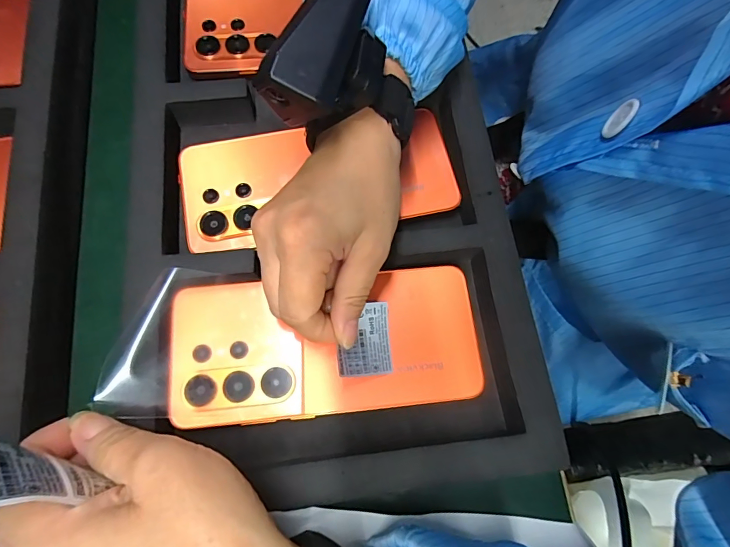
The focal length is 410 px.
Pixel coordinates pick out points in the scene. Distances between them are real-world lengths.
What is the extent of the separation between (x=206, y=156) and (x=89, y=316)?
0.402 ft

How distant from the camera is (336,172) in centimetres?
19.7

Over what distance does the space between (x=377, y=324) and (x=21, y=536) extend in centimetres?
16.4

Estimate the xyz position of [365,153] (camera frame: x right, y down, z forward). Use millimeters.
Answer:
(0, -60, 202)

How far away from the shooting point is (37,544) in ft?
0.421

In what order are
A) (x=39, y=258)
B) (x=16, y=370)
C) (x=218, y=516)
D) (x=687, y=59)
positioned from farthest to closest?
(x=39, y=258) → (x=16, y=370) → (x=687, y=59) → (x=218, y=516)

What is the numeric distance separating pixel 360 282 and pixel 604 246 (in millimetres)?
137

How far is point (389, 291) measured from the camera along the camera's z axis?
0.244 metres

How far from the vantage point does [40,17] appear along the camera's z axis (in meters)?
0.265

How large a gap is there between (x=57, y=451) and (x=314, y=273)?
0.420 ft

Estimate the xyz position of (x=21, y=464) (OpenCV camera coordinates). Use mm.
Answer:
(-118, 65, 139)

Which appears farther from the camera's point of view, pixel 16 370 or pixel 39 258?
pixel 39 258

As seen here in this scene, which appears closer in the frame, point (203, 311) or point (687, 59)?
point (687, 59)

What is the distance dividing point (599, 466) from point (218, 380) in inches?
14.11

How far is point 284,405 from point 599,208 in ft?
0.665

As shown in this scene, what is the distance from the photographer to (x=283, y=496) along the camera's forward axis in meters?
0.192

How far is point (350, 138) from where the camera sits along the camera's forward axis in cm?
20.6

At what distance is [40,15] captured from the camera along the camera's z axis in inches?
10.47

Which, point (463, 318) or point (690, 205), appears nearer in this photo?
point (690, 205)

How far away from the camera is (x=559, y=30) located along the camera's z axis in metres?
0.249

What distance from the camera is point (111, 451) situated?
15.7 cm

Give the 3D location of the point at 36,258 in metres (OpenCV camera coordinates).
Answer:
(-0.180, -0.008, 0.222)

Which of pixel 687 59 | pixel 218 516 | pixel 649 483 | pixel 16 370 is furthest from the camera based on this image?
pixel 649 483
